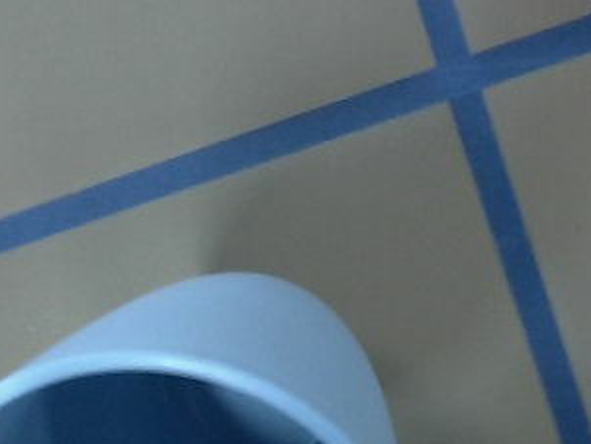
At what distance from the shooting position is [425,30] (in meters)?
0.25

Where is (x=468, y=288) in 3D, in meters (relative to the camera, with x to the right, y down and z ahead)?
(0.047, 0.018, 0.247)

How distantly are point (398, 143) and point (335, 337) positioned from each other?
63 mm

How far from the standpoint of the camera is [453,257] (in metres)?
0.25

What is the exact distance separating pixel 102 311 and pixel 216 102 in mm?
66

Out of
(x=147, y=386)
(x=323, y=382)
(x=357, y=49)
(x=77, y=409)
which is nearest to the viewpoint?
(x=323, y=382)

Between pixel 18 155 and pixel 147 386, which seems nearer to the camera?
pixel 147 386

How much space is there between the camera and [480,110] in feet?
0.81

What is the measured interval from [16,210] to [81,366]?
0.14m

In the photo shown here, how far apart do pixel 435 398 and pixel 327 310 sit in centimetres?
4.0

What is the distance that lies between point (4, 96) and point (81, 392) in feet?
0.35

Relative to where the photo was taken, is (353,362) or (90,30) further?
(90,30)

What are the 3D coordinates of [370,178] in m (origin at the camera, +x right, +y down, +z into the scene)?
(0.021, -0.012, 0.249)

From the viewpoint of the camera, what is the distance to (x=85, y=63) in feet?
0.86

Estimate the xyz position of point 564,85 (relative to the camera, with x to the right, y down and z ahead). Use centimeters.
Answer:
(7.2, -3.6, 24.5)

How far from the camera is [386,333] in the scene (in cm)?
24.8

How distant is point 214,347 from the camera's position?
139 mm

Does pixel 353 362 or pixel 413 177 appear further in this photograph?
pixel 413 177

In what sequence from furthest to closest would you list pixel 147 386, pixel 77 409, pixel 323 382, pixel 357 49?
pixel 357 49 > pixel 147 386 > pixel 77 409 > pixel 323 382

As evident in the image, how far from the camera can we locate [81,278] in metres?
0.26

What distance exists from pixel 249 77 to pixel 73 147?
54 mm

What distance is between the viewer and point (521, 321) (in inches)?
9.69

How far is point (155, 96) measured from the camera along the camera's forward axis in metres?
0.26
